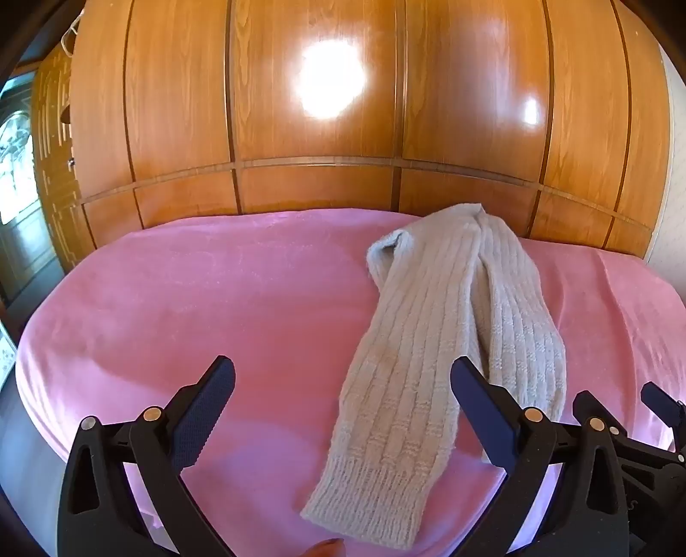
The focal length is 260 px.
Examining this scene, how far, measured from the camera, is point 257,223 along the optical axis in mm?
533

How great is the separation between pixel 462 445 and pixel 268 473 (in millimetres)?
165

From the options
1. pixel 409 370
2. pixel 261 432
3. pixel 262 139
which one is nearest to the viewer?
pixel 261 432

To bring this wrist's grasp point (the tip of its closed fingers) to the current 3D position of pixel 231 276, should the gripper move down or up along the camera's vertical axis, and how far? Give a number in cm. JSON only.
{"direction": "up", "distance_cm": 4.7}

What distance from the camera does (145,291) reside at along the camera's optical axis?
0.343 meters

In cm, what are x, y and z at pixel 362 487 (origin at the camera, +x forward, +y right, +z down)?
(15.4, 1.5, 15.3)

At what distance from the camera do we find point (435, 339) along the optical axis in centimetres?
24.3

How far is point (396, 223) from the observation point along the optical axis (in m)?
0.527

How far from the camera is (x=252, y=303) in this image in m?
0.335

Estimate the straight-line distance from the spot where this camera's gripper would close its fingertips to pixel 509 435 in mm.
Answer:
90

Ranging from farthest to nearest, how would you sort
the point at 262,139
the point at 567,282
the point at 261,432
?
1. the point at 262,139
2. the point at 567,282
3. the point at 261,432

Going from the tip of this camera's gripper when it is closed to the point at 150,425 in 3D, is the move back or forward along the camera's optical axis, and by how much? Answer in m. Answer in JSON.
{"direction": "back", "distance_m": 0.077}

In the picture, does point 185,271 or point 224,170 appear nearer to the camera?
point 185,271

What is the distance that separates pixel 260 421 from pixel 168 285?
0.934ft

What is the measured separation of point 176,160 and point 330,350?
612 millimetres

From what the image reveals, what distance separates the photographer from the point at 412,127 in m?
0.475

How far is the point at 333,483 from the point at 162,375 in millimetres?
213

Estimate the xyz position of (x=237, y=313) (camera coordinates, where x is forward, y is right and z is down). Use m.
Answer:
(0.318, -0.135, 0.037)

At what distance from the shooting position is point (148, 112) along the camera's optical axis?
427mm

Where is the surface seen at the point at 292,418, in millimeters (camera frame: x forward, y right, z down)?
(211, -45, 121)

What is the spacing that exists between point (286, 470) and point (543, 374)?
263 millimetres

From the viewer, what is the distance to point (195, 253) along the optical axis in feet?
1.424

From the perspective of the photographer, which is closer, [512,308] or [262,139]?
[512,308]

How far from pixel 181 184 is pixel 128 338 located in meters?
0.461

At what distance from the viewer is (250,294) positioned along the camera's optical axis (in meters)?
0.348

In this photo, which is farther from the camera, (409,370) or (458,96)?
(458,96)

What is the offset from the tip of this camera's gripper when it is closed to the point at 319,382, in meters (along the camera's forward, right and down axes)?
(0.115, -0.023, 0.062)
